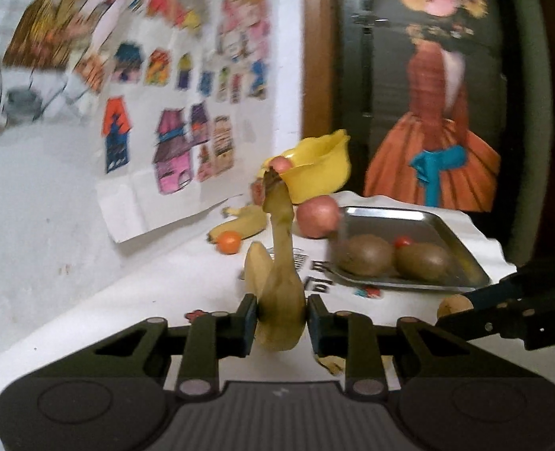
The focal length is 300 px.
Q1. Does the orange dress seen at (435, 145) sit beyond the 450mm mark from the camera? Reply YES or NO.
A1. YES

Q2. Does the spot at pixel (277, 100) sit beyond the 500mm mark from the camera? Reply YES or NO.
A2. YES

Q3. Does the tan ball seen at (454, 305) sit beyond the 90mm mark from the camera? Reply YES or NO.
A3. YES

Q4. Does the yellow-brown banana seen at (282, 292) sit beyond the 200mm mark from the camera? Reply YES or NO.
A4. NO

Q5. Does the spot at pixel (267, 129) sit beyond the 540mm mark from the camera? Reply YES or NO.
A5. YES

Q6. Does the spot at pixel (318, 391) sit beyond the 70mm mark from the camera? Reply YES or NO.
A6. NO

